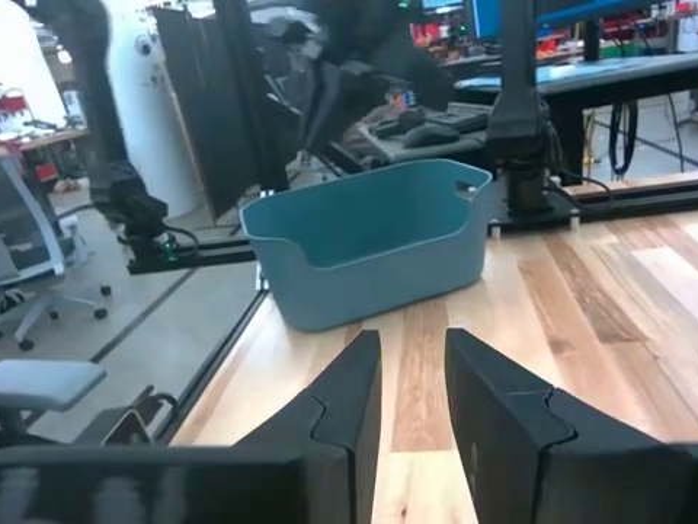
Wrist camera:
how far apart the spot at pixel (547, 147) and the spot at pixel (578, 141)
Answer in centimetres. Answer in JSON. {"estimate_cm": 48.4}
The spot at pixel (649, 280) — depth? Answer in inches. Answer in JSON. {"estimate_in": 19.0}
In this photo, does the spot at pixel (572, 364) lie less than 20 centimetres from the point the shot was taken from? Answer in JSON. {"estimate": false}
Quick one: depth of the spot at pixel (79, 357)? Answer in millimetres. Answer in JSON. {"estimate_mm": 2410}
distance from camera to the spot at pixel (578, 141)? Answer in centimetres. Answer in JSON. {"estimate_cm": 103.1}
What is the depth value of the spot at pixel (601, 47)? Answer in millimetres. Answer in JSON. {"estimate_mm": 1394}
